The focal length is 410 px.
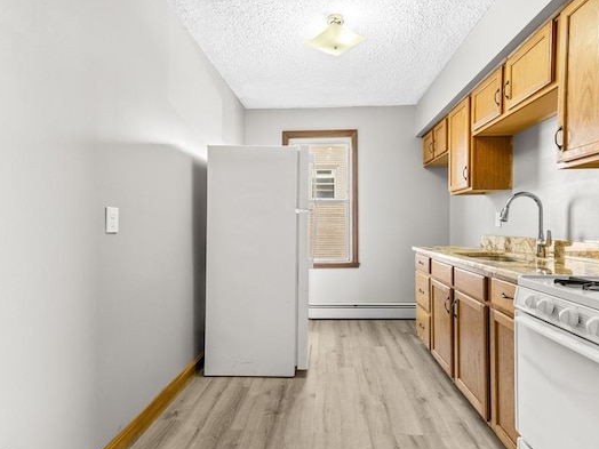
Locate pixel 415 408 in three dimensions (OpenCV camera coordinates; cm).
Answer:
(69, 110, 242)

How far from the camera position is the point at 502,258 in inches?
102

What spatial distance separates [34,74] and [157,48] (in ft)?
3.83

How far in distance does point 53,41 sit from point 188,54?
1575mm

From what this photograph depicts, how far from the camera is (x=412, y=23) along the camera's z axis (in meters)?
2.81

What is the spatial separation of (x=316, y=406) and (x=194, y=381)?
3.23 feet

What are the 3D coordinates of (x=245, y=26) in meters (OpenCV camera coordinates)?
(-0.38, -1.40, 2.93)

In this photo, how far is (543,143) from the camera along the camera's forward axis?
2592 mm

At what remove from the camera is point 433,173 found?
4.67 meters

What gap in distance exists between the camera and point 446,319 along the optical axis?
2.74 m

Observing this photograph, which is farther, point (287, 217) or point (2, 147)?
point (287, 217)

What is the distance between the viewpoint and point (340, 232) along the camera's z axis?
16.0ft

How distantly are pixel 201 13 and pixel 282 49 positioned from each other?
2.44 feet

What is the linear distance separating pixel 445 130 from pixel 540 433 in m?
3.02

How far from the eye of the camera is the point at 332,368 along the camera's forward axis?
3.15 metres

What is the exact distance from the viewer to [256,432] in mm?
2207

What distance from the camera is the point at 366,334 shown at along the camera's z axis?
411 centimetres

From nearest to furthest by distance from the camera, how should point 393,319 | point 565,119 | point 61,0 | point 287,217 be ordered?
point 61,0 → point 565,119 → point 287,217 → point 393,319

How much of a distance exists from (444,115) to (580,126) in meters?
2.15

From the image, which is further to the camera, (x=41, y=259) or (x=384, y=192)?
(x=384, y=192)

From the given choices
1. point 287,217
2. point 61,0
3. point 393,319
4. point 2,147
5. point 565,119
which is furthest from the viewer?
point 393,319

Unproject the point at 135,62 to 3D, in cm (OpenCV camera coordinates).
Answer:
(-85, -85, 219)
